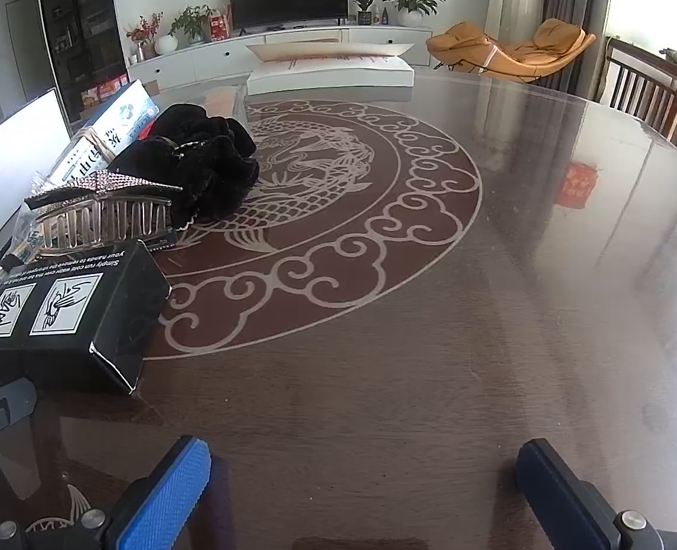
The flat white box near (331, 69) and the black box near (71, 314) differ in depth, and the closer of them is the black box.
The image puts the spot at (221, 504) at a depth of 3.8 in.
The vector from the spot at (637, 384) to the black box near (71, 314) has a length of 9.4 in.
Measured from the camera, the spot at (582, 392) is 4.6 in away.
The image puts the spot at (524, 197) at a depth of 8.6 in.
